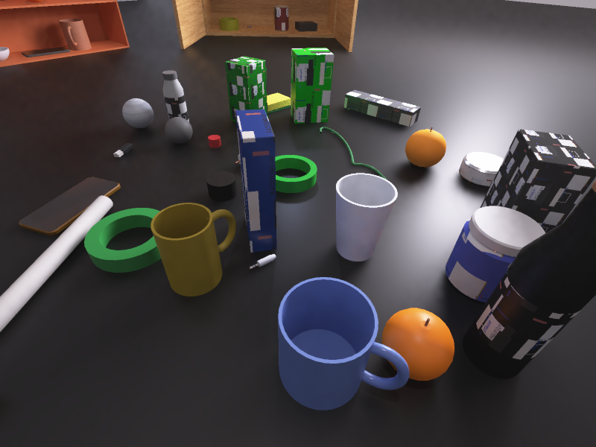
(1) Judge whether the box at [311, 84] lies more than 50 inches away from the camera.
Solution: no
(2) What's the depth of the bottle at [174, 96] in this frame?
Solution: about 29.2 inches
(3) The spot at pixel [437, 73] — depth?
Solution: about 48.8 inches
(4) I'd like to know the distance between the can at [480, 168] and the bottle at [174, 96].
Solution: about 26.2 inches
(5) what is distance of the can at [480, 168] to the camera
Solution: about 24.1 inches
